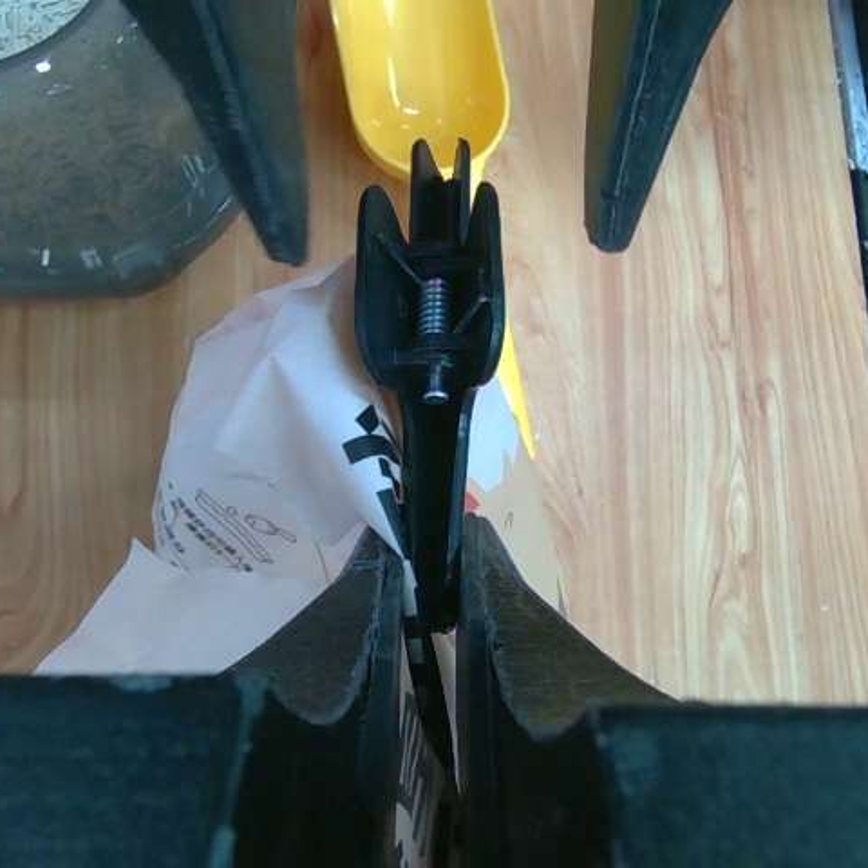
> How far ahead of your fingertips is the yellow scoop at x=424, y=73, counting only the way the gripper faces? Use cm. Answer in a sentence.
The forward distance from the fingertips along the gripper's pointing direction to the yellow scoop at x=424, y=73 is 21.5 cm.
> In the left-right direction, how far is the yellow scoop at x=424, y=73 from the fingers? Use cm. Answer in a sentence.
Lining my fingers up with the yellow scoop at x=424, y=73 takes a sideways move of 0.6 cm to the left.
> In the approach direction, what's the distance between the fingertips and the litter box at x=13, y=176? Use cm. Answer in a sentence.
The forward distance from the fingertips along the gripper's pointing direction to the litter box is 9.8 cm.
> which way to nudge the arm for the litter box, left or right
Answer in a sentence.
Relative to my fingers, the litter box is on my left.
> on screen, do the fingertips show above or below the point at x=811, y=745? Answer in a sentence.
The fingertips appear above the point at x=811, y=745 in the photo.
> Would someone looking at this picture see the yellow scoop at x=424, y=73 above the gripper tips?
Yes.
